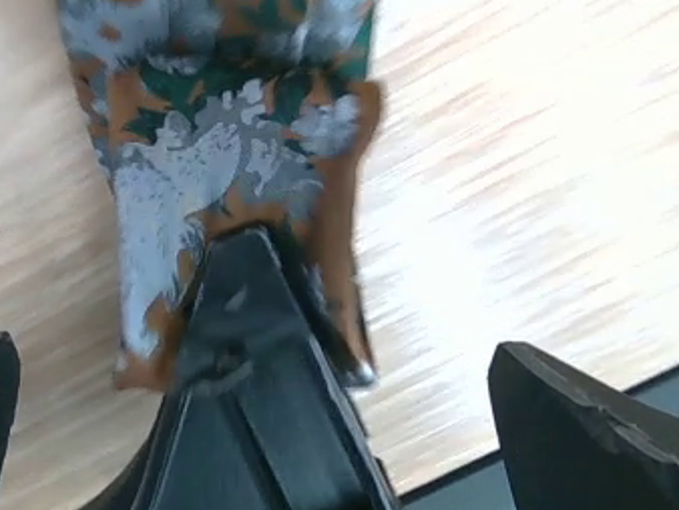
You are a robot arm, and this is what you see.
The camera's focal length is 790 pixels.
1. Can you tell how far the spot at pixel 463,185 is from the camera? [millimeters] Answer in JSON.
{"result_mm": 241}
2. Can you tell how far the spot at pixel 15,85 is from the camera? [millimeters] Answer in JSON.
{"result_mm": 185}
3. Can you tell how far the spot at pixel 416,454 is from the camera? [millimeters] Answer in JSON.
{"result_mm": 321}
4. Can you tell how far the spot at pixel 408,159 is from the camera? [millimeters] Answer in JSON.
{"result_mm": 230}
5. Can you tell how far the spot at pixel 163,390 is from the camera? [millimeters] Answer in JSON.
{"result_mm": 183}
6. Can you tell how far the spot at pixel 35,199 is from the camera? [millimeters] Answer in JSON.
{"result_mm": 206}
